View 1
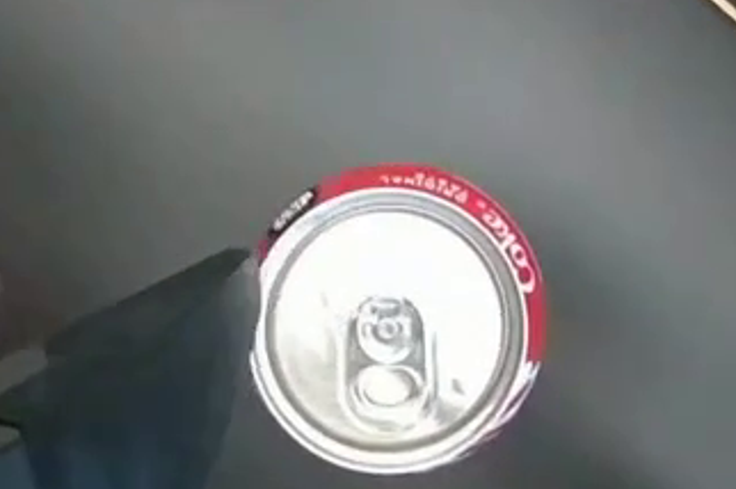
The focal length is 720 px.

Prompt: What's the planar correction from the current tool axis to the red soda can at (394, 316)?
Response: 2.1 cm left, then 1.9 cm down

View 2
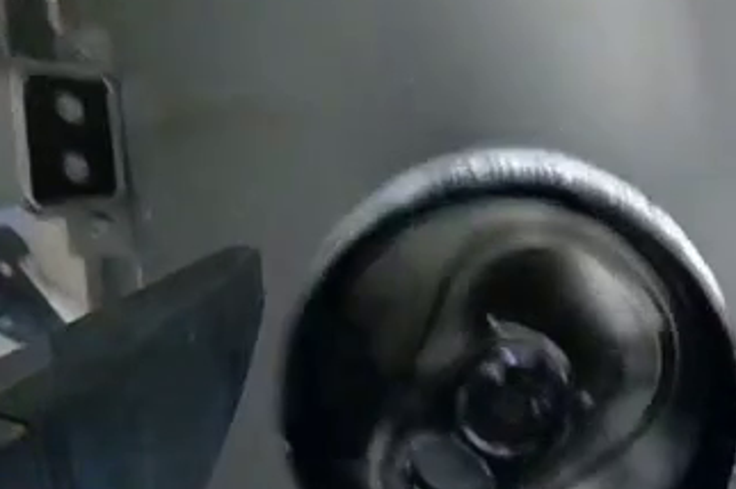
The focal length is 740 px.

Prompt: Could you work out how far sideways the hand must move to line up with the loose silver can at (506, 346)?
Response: 0.4 cm left

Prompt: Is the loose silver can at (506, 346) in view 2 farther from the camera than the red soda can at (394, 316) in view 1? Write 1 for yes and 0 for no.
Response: 0

